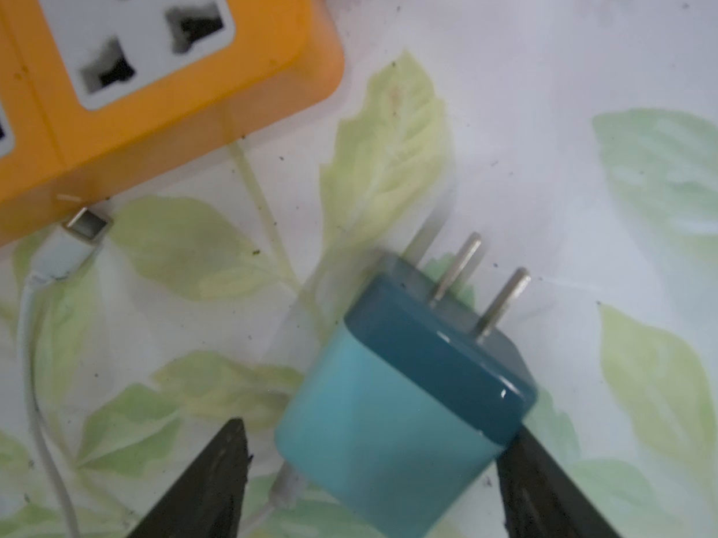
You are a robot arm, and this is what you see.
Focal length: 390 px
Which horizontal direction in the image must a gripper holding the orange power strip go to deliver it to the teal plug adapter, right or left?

right

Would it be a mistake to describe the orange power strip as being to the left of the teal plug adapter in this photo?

no

